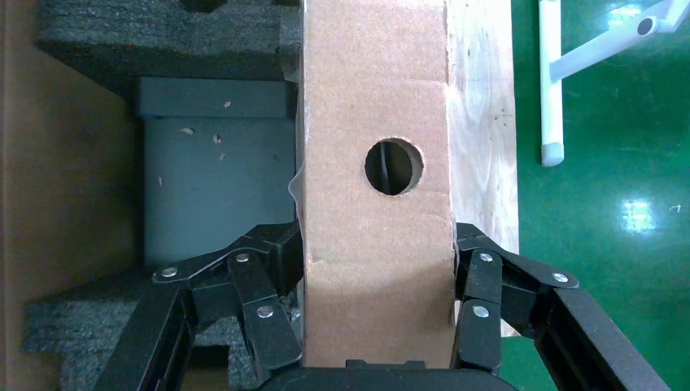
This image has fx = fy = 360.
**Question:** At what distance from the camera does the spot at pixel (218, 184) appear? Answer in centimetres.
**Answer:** 39.9 centimeters.

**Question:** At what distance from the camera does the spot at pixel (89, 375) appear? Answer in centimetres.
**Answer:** 29.4 centimeters.

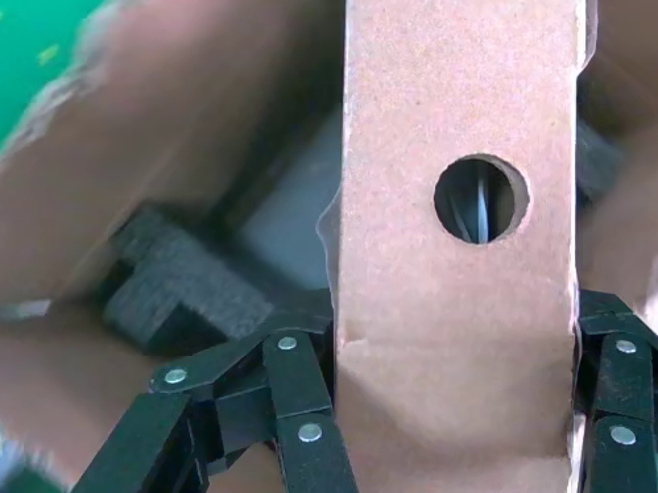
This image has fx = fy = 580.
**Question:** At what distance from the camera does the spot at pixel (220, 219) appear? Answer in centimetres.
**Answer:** 51.9 centimeters.

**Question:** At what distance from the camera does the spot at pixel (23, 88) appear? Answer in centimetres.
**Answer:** 52.6 centimeters.

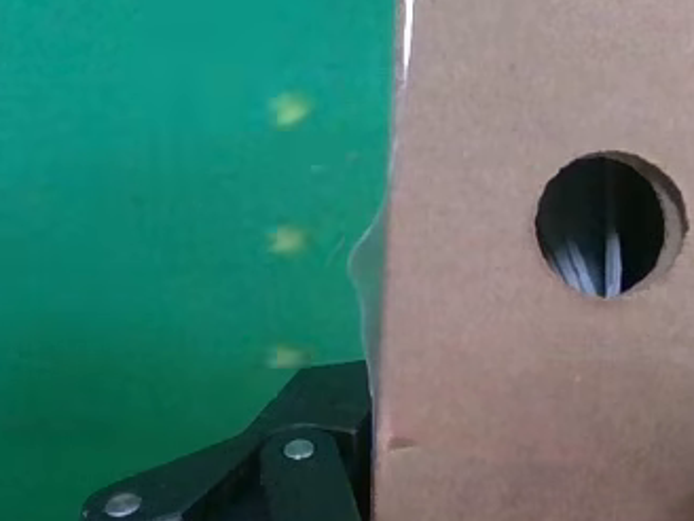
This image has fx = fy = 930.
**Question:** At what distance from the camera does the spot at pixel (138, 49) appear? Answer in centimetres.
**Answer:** 47.7 centimeters.

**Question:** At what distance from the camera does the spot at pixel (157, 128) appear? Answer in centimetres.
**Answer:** 47.1 centimeters.

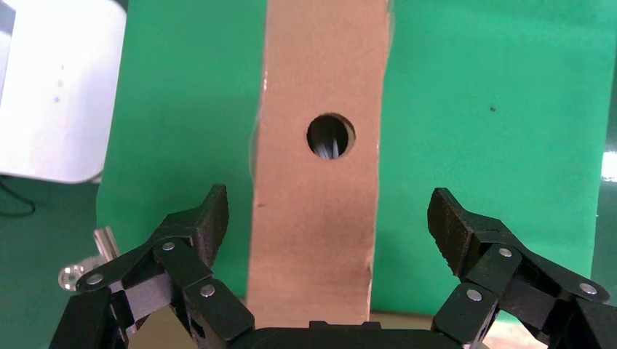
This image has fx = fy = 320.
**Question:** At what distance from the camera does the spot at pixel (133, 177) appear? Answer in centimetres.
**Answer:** 38.4 centimeters.

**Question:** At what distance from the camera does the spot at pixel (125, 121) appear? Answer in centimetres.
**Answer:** 38.6 centimeters.

